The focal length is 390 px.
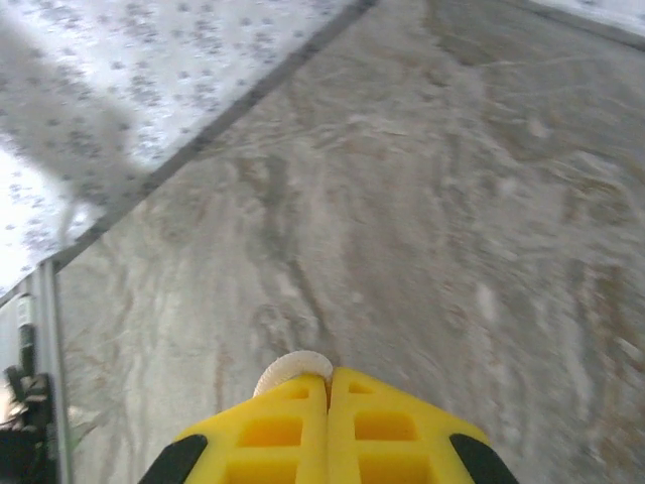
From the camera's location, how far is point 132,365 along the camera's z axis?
0.458 m

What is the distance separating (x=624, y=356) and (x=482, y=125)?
24.2 cm

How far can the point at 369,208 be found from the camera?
41.4 centimetres

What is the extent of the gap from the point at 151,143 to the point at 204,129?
84 mm

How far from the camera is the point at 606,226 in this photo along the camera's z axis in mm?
307

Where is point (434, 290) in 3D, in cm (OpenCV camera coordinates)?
(9.7, 4.2, 34.3)

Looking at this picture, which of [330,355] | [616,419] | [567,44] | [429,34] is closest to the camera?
[616,419]

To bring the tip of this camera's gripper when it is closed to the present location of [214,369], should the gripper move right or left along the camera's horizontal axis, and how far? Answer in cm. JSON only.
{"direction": "left", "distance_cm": 11.5}

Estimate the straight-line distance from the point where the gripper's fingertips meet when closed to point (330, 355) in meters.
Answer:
0.274

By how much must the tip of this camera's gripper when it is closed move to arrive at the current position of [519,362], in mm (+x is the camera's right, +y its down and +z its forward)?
(145, 54, 198)

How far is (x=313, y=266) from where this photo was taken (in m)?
0.411

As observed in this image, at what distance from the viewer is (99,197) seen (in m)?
0.625

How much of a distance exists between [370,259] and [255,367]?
0.507 feet

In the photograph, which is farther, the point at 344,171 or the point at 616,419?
the point at 344,171

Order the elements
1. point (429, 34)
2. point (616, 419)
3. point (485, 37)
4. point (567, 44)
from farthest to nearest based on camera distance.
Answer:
point (429, 34) → point (485, 37) → point (567, 44) → point (616, 419)

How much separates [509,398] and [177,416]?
12.34 inches

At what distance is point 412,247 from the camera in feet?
1.220

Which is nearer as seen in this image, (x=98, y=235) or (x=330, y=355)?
(x=330, y=355)

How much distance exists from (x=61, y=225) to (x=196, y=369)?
38.9 cm

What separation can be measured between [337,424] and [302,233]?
37.3 cm

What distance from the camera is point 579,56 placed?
38.6 cm

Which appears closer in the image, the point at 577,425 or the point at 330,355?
the point at 577,425

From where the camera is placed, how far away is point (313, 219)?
1.441 ft

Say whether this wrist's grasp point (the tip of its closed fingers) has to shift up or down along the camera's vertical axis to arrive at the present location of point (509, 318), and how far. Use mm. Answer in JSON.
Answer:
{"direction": "down", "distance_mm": 24}

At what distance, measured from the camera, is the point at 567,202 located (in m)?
0.328

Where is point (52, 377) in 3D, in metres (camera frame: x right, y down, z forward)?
(-0.354, 0.176, 0.508)

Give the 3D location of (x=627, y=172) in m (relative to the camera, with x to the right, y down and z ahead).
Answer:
(0.248, -0.057, 0.318)
